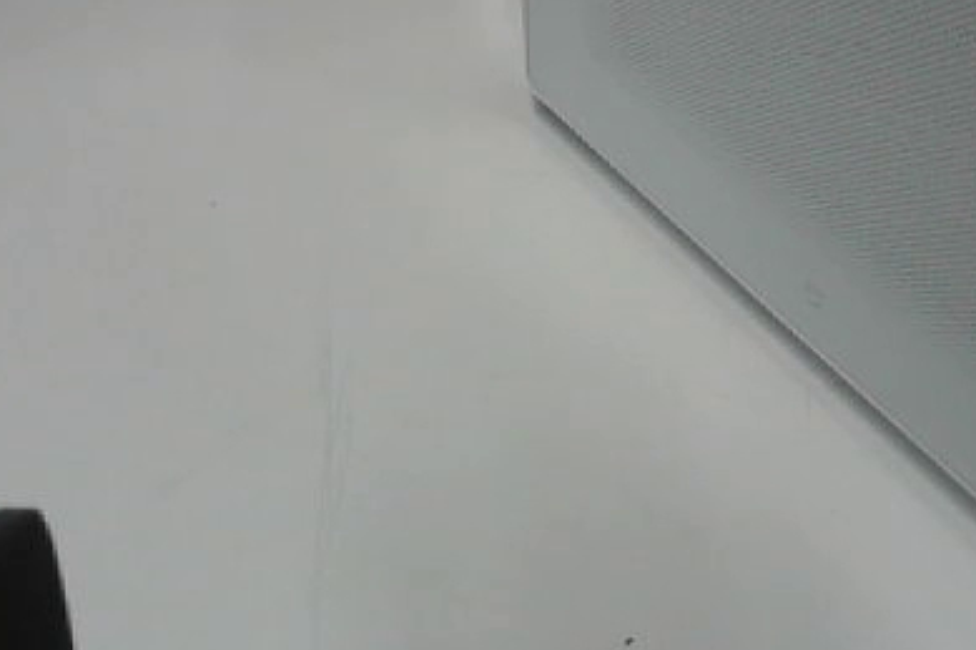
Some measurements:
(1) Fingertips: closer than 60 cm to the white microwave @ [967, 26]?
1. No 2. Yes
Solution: 2
